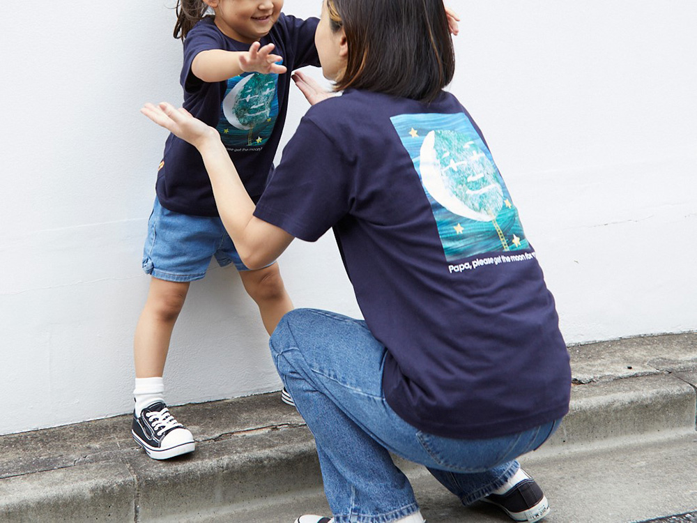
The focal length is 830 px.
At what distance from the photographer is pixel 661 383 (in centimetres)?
279

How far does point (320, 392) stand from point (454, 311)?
1.37ft

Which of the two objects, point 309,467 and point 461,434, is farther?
point 309,467

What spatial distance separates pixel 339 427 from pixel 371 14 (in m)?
0.94

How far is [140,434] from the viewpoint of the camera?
2.40 meters

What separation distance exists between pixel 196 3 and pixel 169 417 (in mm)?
1185

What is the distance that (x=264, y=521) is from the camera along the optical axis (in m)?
2.31

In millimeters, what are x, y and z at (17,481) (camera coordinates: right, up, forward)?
(-879, -584, 2209)

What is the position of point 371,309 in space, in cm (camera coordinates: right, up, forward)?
(5, -11, 188)

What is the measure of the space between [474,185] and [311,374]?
583mm

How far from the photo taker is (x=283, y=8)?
2.58 meters

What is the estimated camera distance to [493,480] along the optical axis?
2.19m

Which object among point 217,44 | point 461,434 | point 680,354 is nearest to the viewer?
point 461,434

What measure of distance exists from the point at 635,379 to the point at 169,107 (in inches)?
71.6

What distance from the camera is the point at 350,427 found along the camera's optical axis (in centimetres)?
196

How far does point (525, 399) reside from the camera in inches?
70.1

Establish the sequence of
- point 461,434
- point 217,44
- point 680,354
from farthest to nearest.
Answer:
point 680,354 → point 217,44 → point 461,434

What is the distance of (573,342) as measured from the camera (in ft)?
10.3

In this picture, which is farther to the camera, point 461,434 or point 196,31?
point 196,31

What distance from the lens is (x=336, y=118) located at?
1.78m

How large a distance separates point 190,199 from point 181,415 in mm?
714

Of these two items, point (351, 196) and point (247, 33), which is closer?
point (351, 196)

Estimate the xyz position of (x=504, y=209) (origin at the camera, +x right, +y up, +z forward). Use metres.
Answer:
(0.35, 0.12, 1.86)
